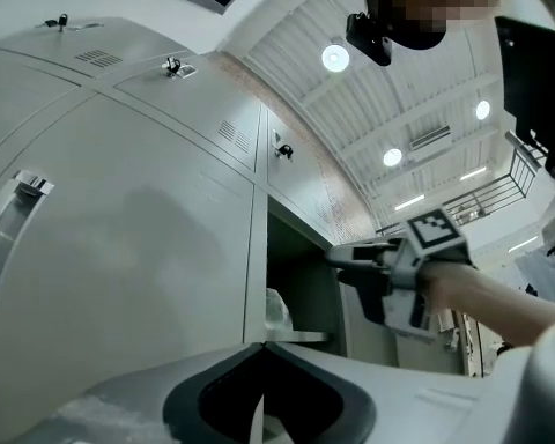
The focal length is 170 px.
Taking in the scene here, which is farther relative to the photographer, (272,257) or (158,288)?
(272,257)

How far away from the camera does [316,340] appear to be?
11.88 inches

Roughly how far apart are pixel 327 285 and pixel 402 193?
235.38 inches

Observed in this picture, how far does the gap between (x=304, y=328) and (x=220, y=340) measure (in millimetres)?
324

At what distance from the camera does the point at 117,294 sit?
83 mm

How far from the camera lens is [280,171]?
1.261ft

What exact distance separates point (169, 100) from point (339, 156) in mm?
4632

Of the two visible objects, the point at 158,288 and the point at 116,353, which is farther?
the point at 158,288

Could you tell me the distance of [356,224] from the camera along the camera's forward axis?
8.881ft

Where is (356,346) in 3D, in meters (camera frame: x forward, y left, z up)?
(0.294, -0.173, -0.248)

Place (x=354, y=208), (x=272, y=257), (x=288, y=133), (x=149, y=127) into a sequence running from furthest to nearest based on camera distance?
(x=354, y=208) → (x=288, y=133) → (x=272, y=257) → (x=149, y=127)

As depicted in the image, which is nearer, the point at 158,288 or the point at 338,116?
the point at 158,288

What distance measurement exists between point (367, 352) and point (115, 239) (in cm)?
43.6

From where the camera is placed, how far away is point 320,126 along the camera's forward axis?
12.692ft

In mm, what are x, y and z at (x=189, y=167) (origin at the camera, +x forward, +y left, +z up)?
(189, 102, 68)

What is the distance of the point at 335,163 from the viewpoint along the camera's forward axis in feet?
12.490

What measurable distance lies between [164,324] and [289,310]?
390 mm

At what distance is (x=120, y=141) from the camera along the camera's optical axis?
0.133 metres

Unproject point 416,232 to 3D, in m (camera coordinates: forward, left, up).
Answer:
(0.165, -0.149, -0.007)

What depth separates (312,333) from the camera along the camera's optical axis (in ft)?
0.997

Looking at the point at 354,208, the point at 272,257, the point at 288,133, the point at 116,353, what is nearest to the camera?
the point at 116,353

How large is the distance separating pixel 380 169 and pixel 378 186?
20.27 inches

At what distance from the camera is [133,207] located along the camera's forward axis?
0.393 ft
